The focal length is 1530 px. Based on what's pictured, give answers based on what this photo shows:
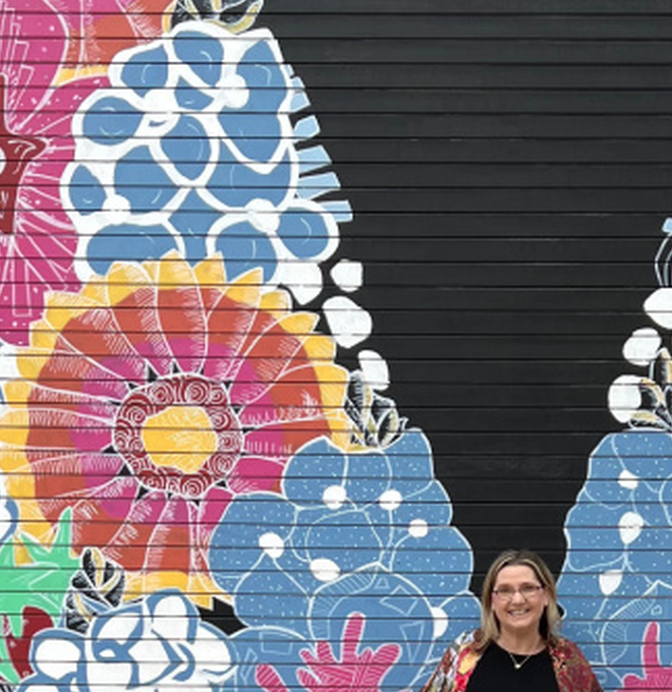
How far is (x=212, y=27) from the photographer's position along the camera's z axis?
5210 mm

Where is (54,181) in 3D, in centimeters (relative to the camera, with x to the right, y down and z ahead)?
(-92, -54, 523)

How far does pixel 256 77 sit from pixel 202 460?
1280 millimetres

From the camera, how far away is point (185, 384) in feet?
16.8

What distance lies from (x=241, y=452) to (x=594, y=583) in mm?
1237

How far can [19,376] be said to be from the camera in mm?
5187

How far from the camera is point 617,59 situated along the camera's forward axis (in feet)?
16.6

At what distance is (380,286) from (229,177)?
62 cm

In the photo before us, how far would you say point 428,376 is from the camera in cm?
505

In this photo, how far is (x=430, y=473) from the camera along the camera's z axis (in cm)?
501

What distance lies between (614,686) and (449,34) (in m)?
2.23

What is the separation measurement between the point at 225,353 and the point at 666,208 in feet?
5.03

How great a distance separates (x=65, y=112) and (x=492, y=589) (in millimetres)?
2125

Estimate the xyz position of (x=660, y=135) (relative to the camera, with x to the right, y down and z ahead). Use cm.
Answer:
(107, -69, 502)

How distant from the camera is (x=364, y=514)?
5003 mm

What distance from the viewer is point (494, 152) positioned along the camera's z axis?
5.10m

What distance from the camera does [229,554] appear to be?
5044 mm

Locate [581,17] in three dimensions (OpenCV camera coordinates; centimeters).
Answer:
(82, -109, 510)
